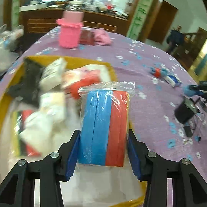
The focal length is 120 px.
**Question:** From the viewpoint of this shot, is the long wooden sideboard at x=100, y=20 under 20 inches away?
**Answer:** no

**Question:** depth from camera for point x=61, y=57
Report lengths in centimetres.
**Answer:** 25.9

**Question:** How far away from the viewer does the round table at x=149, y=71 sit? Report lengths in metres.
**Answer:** 0.437

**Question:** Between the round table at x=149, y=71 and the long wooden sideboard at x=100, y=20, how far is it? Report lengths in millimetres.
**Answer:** 884

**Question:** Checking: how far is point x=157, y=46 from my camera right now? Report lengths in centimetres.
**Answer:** 333.5

